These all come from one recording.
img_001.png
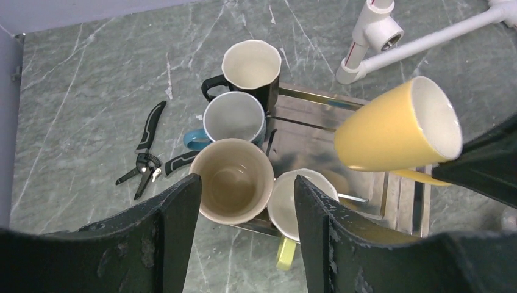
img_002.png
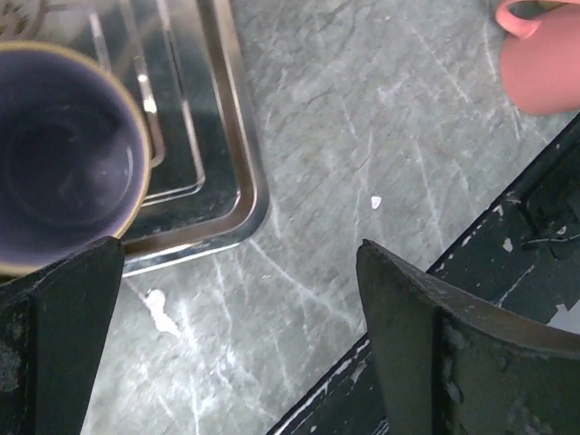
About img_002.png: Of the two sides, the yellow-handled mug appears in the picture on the left.
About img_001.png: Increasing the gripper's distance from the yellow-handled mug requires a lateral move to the left.
